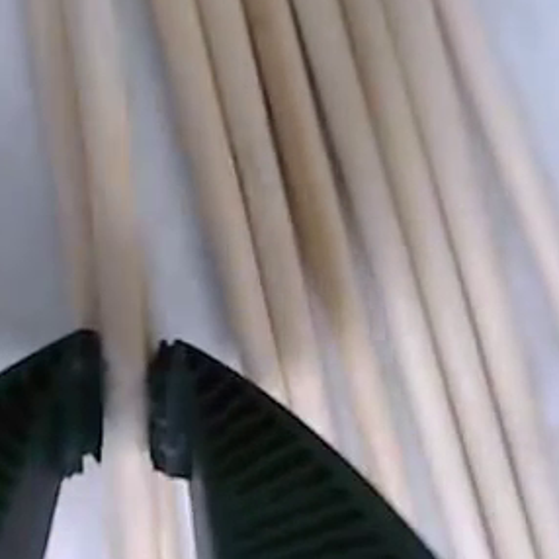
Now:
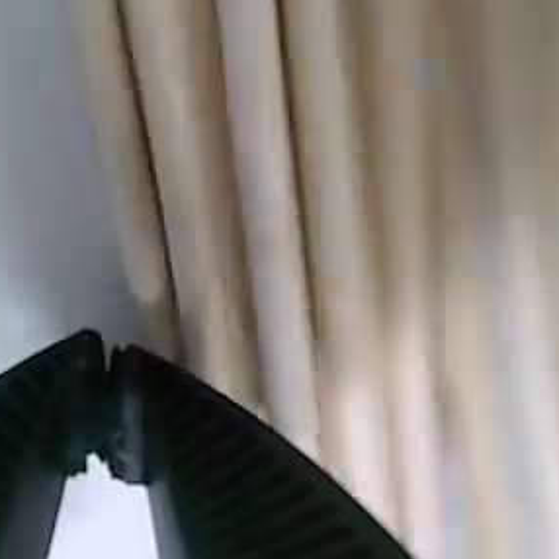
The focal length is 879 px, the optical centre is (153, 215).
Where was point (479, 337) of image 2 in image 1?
[410, 483]
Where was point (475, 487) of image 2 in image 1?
out of view
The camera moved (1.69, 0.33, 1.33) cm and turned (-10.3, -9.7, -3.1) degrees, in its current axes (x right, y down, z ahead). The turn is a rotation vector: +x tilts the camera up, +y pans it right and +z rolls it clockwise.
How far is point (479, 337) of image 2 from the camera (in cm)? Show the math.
Same point in image 1: (410, 483)
Lens distortion: small
Corrected for the turn = (410, 483) rotated by (10.3, 9.7, 3.1) degrees = (556, 347)
Parallax in x = 556 - 479 = 77 px
Pixels from centre = 556 - 153 = 403 px
Depth = (focal length * move right - pixels from centre * move ahead) / parallax = (879 * 1.69 - 403 * 1.33) / 77 = (1485.51 - 535.99) / 77 = 949.52 / 77 = 12.3 cm
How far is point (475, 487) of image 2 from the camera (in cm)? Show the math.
Same point in image 1: out of view, so can't triangulate
Estimated depth ~ 13.2 cm
